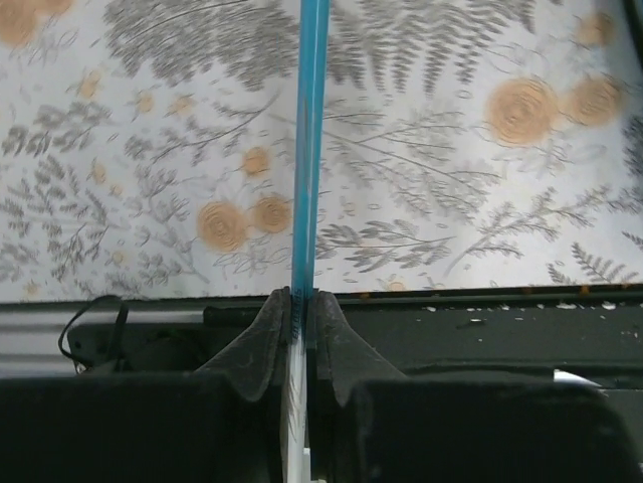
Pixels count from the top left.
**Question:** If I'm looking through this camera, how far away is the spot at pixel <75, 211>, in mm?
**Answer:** 343mm

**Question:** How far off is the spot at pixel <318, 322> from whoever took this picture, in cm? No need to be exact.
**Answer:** 11cm

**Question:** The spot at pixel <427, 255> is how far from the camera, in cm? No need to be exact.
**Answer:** 30cm

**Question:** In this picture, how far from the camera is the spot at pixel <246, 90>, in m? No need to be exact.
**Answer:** 0.29m

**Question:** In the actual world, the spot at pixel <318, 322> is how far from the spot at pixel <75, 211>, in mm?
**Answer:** 309mm

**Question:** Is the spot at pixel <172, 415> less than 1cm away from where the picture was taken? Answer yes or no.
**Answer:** no

